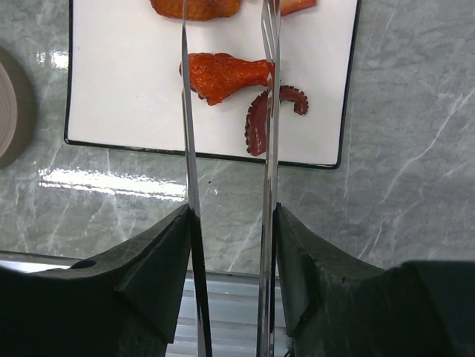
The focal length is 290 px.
lateral correction for the white plate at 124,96 (m) = left 0.087
lateral move to align with the brownish lid (m) = left 0.171
the white plate approach depth from the gripper tips (m) = 0.109
lateral correction for the food at 218,74 = left
